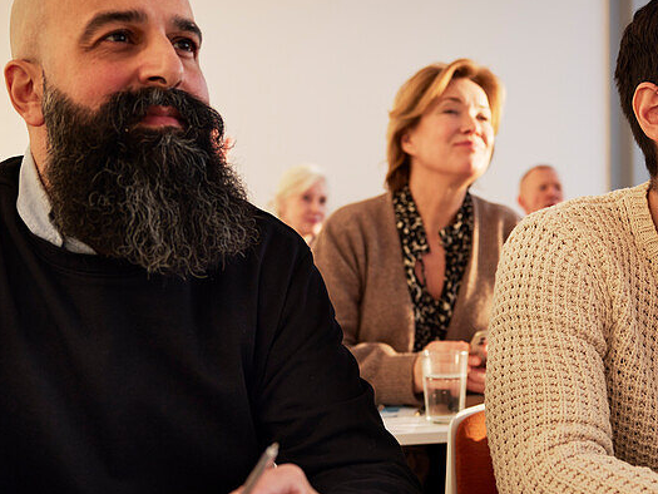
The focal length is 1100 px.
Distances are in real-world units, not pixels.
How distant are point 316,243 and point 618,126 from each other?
176 inches

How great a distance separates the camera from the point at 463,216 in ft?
10.6

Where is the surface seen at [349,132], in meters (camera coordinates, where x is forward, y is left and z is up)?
(6.75, -0.13, 0.70)

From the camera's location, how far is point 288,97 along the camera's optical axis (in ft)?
21.9

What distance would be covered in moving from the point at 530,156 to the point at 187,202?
19.0 ft

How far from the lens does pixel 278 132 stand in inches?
262

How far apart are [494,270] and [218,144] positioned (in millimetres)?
1703

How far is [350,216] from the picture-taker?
316 centimetres

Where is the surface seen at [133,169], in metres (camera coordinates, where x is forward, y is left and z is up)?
(1.49, 0.26, 0.10)

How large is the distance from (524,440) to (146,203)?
56 cm

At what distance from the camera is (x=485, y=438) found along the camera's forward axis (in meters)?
1.63

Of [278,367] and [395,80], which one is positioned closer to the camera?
[278,367]

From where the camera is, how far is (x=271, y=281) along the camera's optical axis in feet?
4.82

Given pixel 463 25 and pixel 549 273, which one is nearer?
pixel 549 273

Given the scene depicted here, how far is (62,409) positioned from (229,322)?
0.23 m

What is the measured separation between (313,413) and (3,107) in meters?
5.25

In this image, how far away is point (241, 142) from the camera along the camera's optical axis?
653cm

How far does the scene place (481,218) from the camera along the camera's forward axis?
321 cm

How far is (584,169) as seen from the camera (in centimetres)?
710

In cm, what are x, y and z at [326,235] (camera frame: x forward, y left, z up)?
(314, 1, 3)

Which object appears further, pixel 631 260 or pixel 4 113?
pixel 4 113
